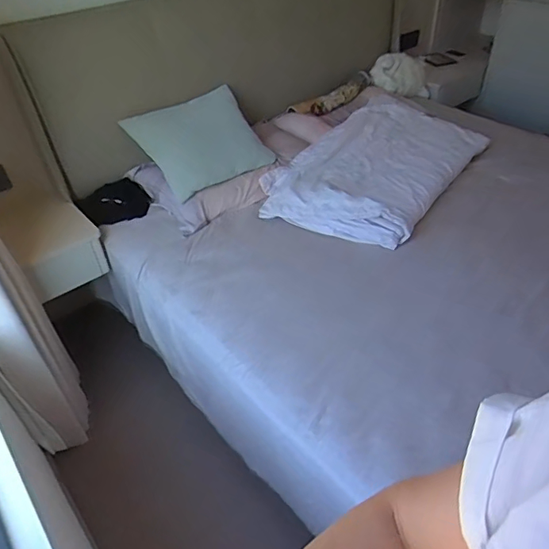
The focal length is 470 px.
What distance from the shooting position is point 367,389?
1084 mm

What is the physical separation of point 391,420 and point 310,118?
1399 millimetres

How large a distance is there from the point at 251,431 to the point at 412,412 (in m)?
0.412

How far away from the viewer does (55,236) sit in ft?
5.432

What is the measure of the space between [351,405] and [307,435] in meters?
0.121

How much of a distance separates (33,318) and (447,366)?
115.0 cm

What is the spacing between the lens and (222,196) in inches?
64.59

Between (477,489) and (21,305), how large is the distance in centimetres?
130.2

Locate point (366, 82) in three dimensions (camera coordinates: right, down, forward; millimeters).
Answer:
(418, -879, 2128)

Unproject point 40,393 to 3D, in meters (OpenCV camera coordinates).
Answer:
(-0.687, 0.351, 1.369)

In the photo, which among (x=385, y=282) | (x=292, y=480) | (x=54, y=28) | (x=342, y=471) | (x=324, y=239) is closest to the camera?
(x=342, y=471)

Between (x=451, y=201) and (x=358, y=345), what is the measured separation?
0.710 m

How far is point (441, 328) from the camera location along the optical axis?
1237 millimetres

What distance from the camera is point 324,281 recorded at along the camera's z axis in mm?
1377

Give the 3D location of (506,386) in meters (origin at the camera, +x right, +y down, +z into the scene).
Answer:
(0.560, 0.271, 1.124)

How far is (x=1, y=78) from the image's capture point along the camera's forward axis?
1.477 metres

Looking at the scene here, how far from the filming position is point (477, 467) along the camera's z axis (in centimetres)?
29.3

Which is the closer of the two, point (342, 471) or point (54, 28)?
point (342, 471)

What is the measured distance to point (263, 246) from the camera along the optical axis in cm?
150.7

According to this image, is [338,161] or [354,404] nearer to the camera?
[354,404]

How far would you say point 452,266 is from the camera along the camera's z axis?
136.3 centimetres

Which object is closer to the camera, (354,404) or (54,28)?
(354,404)

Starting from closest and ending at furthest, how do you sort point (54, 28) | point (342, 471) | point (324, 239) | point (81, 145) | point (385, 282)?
1. point (342, 471)
2. point (385, 282)
3. point (324, 239)
4. point (54, 28)
5. point (81, 145)
